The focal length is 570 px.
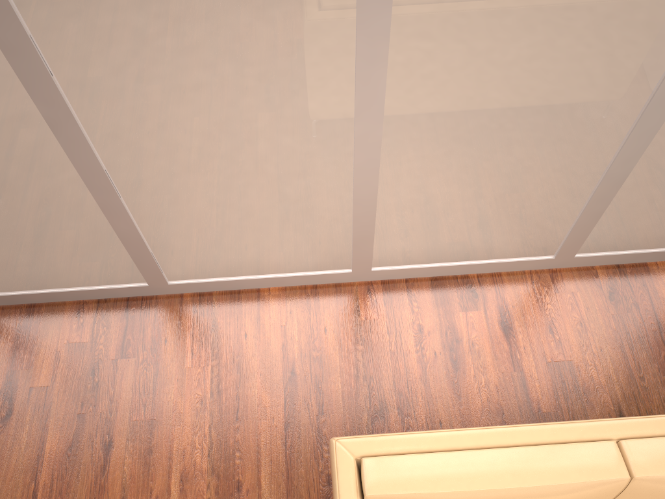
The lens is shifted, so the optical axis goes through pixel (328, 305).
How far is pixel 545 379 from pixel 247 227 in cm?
156

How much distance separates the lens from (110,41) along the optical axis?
164 cm

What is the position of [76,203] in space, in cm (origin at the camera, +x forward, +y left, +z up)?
(228, 100, 40)

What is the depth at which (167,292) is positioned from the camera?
9.64 ft

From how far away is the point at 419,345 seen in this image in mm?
2813

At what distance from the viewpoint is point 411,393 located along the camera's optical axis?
2.70 metres

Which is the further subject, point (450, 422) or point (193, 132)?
point (450, 422)

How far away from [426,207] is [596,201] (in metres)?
0.74

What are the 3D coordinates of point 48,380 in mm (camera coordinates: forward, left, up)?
(2783, 1360, -365)

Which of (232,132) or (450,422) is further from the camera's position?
(450,422)

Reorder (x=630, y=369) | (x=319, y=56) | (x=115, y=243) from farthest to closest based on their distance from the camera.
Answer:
(x=630, y=369) > (x=115, y=243) > (x=319, y=56)

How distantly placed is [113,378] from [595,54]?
7.90 feet

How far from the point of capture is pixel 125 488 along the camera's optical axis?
254 cm

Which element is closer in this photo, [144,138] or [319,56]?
[319,56]

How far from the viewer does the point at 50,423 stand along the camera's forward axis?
8.81ft

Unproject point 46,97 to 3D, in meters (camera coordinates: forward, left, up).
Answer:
(1.80, 0.88, 0.65)

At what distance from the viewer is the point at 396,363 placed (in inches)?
109

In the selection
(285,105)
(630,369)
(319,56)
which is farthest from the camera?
(630,369)

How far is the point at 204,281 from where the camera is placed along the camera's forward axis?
2.87 m

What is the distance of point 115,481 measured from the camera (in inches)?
101

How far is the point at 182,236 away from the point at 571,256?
1.90 meters

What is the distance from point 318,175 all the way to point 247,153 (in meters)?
0.29

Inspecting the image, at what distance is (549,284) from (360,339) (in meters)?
1.02
